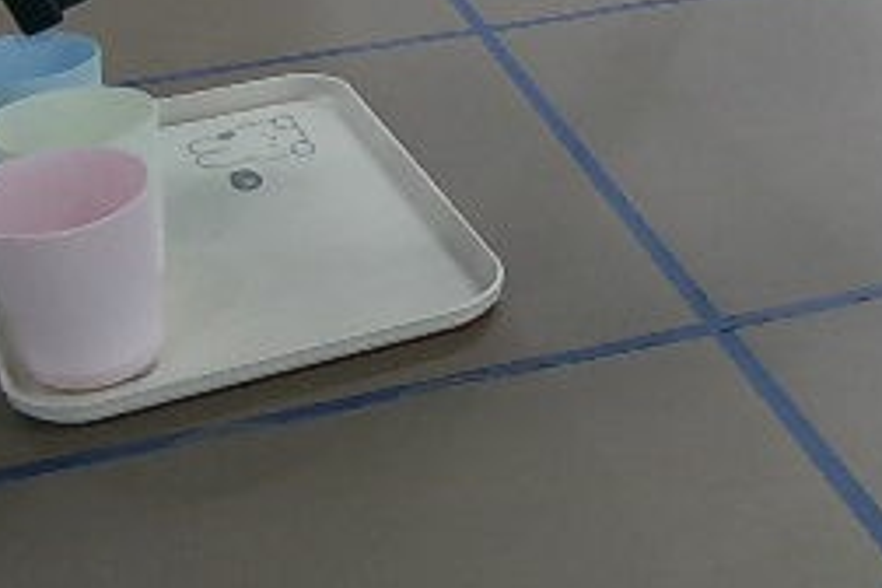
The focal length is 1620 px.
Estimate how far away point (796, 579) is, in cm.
56.0
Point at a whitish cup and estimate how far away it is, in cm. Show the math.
Pixel: (61, 222)
Edges: (43, 151), (107, 387)
Size in the image = sqrt((107 - 43)**2 + (387 - 151)**2) = 245 px
True size ~ 10.5 cm
Distance = focal length * true size / size in the image = 1620 * 10.5 / 245 = 69.4 cm
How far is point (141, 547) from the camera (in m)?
0.590
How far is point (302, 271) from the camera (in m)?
0.763
